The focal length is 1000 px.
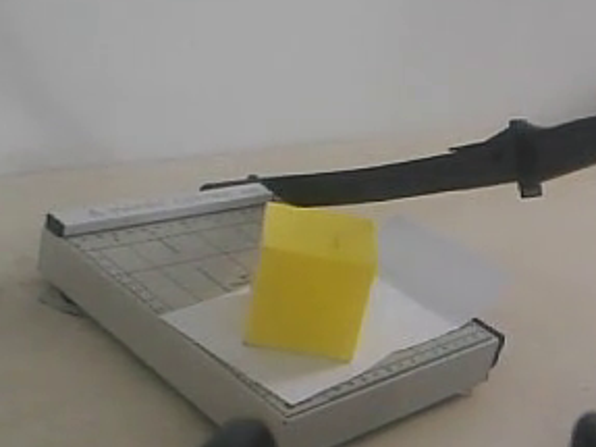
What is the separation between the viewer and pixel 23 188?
0.74 meters

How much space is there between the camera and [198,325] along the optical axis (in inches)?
21.65

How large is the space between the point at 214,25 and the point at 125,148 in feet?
0.40

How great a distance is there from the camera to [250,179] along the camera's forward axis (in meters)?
0.73

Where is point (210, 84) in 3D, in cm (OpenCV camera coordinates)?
(-7.0, -11.4, 84.2)

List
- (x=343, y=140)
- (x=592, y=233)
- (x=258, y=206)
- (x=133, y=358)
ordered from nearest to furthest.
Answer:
1. (x=133, y=358)
2. (x=258, y=206)
3. (x=592, y=233)
4. (x=343, y=140)

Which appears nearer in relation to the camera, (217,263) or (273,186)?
(217,263)

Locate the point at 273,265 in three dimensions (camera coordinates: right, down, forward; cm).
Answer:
(-1.3, 2.1, 52.0)

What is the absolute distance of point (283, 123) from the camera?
36.09 inches

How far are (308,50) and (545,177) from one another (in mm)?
373

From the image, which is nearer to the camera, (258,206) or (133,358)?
(133,358)

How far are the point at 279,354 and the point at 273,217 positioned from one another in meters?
0.07

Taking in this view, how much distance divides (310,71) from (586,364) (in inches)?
15.11

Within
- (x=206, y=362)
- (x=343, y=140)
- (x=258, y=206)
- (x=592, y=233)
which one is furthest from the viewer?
(x=343, y=140)

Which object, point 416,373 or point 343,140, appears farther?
point 343,140

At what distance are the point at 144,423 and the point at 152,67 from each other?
0.35 meters

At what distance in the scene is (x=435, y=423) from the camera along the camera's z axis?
57.4cm

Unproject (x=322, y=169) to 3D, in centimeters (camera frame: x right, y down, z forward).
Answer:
(2.2, -4.8, 89.6)

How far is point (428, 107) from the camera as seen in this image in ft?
3.42

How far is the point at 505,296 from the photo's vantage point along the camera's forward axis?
2.428 ft

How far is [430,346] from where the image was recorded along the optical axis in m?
0.58

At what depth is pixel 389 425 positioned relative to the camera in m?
0.56

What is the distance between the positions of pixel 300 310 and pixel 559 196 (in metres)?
0.50
